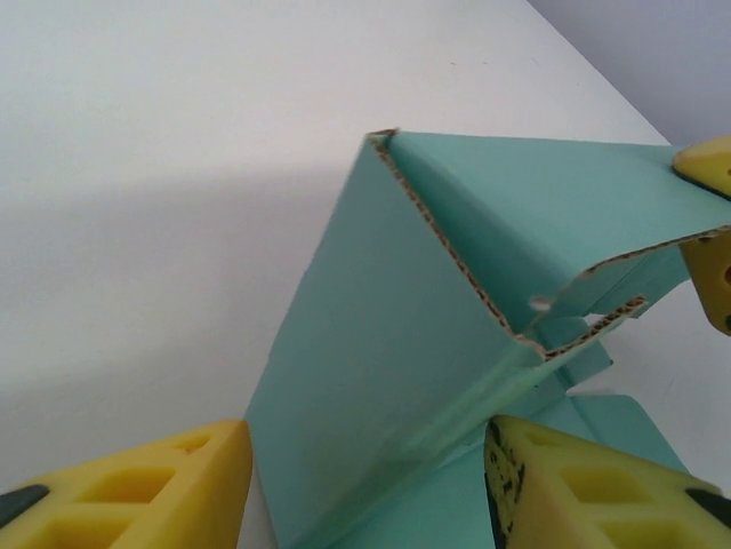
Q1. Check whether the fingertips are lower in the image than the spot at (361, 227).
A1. yes

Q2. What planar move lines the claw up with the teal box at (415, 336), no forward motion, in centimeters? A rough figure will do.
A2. right 1cm and up 3cm

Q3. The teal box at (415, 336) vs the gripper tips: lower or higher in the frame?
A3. higher

